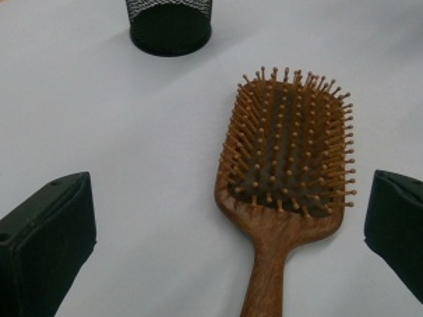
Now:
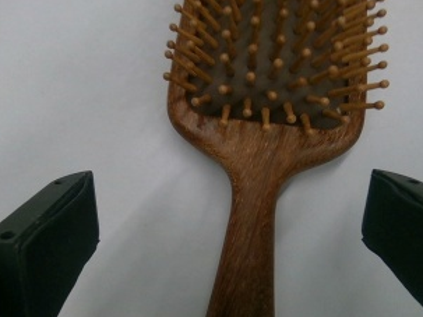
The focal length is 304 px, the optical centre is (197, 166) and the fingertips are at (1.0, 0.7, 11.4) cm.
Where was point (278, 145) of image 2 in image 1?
[287, 225]
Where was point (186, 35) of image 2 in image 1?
[230, 149]
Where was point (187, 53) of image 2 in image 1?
[231, 161]
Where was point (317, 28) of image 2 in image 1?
[312, 156]
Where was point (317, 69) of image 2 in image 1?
[312, 179]
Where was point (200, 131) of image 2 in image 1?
[235, 210]
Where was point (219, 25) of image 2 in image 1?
[252, 147]
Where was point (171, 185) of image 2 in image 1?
[209, 246]
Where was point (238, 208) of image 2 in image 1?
[259, 263]
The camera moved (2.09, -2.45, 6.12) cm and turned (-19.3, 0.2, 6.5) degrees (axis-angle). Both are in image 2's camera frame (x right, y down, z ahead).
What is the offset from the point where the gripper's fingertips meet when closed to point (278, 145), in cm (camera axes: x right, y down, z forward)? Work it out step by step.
Same point in image 1: (287, 225)
Lens distortion: small
Corrected for the turn = (287, 225) rotated by (19.3, -0.2, -6.5) degrees = (286, 111)
Shift in y = 111 - 145 = -34 px
Pixels from centre = 111 - 166 = -55 px
Depth = (focal length × move down - pixels from centre × move ahead) / shift = (304 × (-2.45) - (-55) × 6.12) / (-34) = (-744.8 - (-336.6)) / (-34) = -408.2 / (-34) = 12.0 cm
Right of the camera = (x - centre x) × depth / focal length = (278 - 197) × 12.0 / 304 = 3.2 cm
Down from the camera = (y - centre y) × depth / focal length = (145 - 166) × 12.0 / 304 = -0.8 cm
Offset = (right, down, depth) - fingertips = (3.2, -0.8, 12.0) - (1.0, 0.7, 11.4) = (2.2, -1.5, 0.6) cm
Would the fingertips close on that exact spot? maybe
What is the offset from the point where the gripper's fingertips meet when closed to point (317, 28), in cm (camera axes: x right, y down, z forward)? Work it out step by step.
Same point in image 1: (312, 156)
Lens distortion: small
Corrected for the turn = (312, 156) rotated by (19.3, -0.2, -6.5) degrees = (312, 34)
Shift in y = 34 - 28 = 6 px, too small to triangulate
Depth by eye ≈ 10.8 cm
Right of the camera = (x - centre x) × depth / focal length = (317 - 197) × 10.8 / 304 = 4.3 cm
Down from the camera = (y - centre y) × depth / focal length = (28 - 166) × 10.8 / 304 = -4.9 cm
Offset = (right, down, depth) - fingertips = (4.3, -4.9, 10.8) - (1.0, 0.7, 11.4) = (3.3, -5.6, -0.6) cm
Would the fingertips close on that exact spot? no
